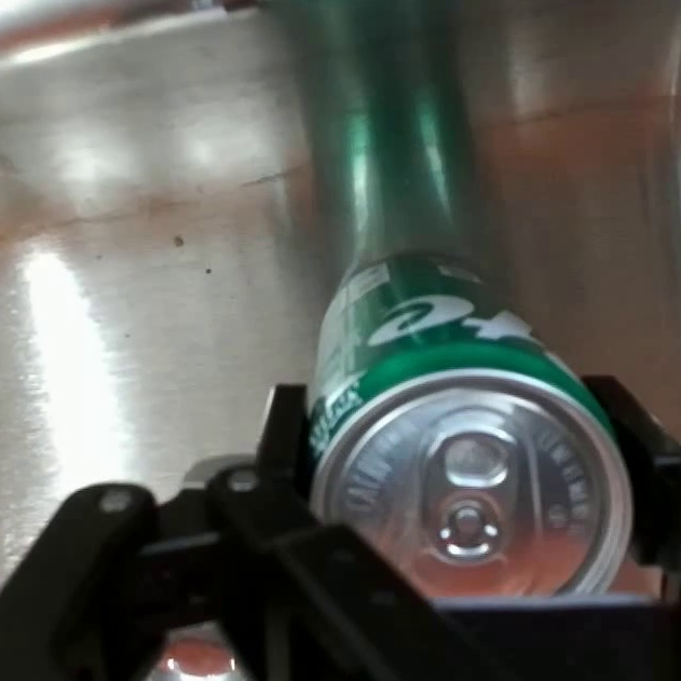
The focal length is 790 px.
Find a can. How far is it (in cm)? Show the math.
Pixel: (470, 468)
Edges: (311, 427), (607, 421)
Span in pixels = √((607 - 311)² + (427 - 421)²) = 296 px
Actual span ≈ 5.0 cm
Depth = focal length × actual span / span in pixels = 790 × 5.0 / 296 = 13.3 cm
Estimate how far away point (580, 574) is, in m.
0.138
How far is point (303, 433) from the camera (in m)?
0.148
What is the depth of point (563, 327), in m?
0.220
